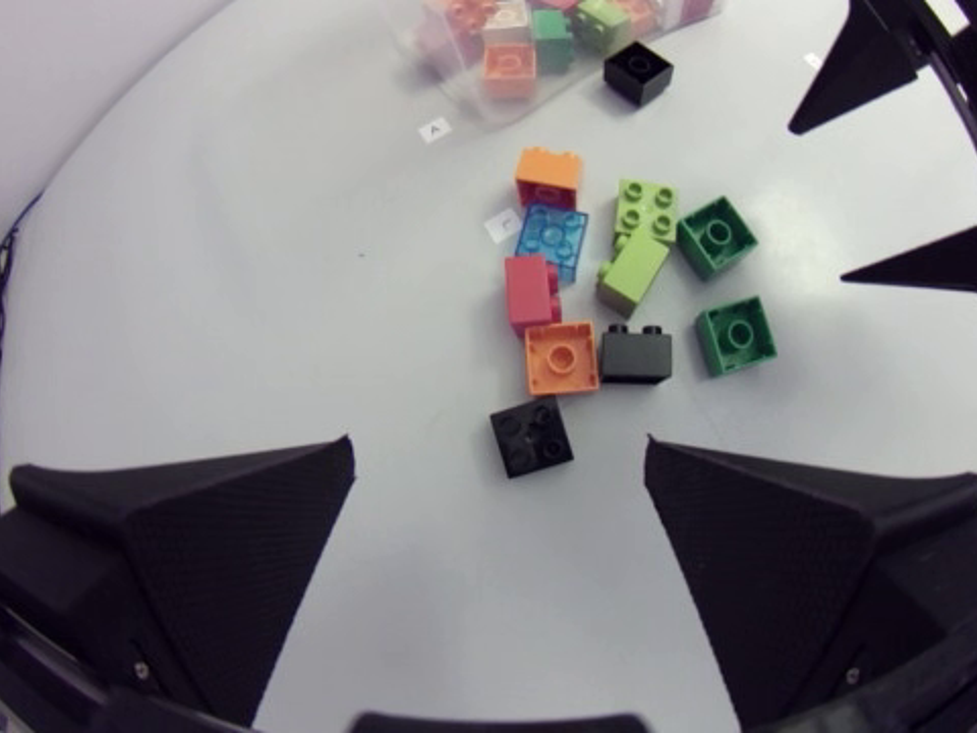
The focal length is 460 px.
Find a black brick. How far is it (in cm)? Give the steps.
Position in the image: (532, 432)
Edges: (500, 447), (565, 425)
Span in pixels = √((565 − 500)² + (447 − 425)²) = 69 px
Actual span ≈ 3.1 cm
Depth = focal length × actual span / span in pixels = 460 × 3.1 / 69 = 20.7 cm
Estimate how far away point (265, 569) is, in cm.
6.3
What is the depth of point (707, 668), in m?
0.18
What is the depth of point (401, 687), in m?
0.20
